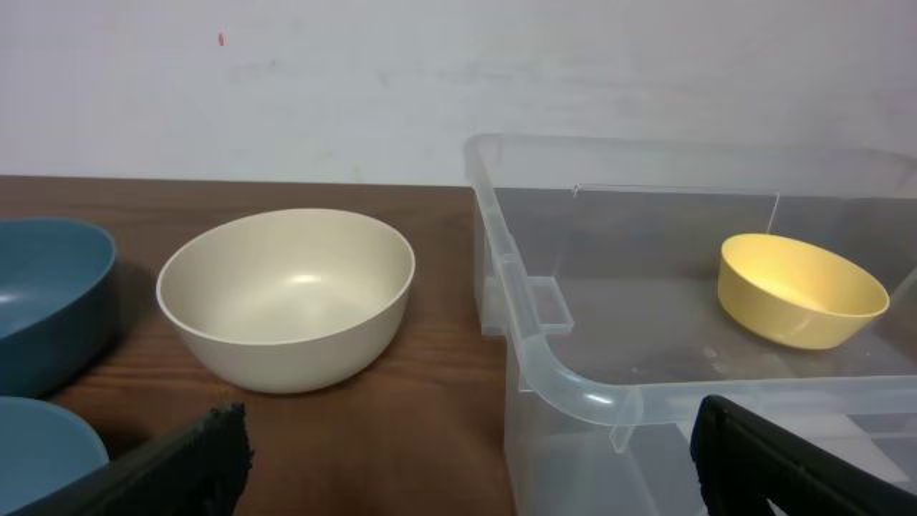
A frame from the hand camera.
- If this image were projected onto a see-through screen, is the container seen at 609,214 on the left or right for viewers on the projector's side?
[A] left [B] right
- [B]
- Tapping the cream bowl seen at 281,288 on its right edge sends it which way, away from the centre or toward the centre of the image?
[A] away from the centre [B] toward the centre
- [A]
